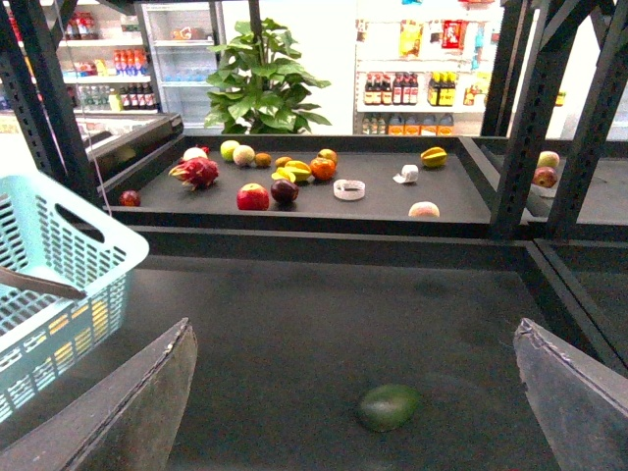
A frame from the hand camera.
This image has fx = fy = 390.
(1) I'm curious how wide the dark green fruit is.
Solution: 6.7 cm
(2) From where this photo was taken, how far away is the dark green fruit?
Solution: 52.9 cm
